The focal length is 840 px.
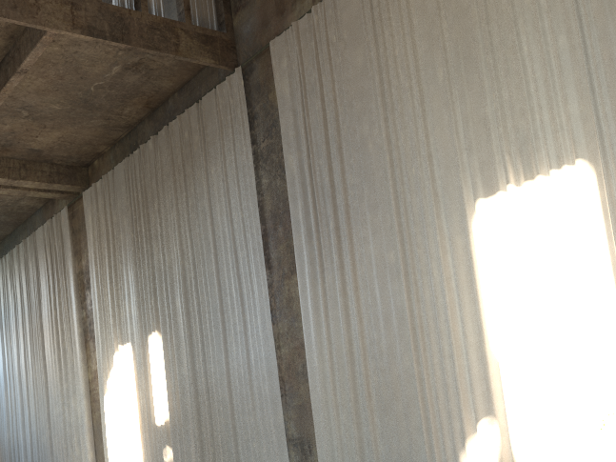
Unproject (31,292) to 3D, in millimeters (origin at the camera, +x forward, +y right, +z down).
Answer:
(24794, -8077, 1840)

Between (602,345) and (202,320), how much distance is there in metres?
9.28

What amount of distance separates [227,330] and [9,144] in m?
7.83

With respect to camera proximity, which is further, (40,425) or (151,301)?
(40,425)

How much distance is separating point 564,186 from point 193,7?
9.28 m

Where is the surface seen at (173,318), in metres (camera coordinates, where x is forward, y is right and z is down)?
(17.76, -2.84, 1.87)

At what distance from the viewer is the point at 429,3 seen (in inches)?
482

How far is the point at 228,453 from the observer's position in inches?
621

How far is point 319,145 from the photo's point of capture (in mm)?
14149

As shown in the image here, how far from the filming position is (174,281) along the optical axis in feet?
58.7

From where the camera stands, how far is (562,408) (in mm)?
9866

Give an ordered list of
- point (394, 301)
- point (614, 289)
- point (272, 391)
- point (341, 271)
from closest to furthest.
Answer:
point (614, 289)
point (394, 301)
point (341, 271)
point (272, 391)

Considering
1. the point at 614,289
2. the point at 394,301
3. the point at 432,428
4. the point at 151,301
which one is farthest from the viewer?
the point at 151,301

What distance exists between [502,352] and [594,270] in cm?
170

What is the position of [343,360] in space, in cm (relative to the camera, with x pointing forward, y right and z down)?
(1329, 56, 208)

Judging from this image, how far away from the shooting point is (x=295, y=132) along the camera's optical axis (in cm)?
1465

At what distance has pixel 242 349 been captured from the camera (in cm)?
1560

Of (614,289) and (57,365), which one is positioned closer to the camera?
(614,289)

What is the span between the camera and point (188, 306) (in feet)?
57.0

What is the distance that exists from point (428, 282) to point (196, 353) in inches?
264

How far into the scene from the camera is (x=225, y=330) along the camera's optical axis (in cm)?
1617

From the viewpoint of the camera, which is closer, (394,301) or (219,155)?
(394,301)

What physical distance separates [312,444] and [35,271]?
43.8 feet
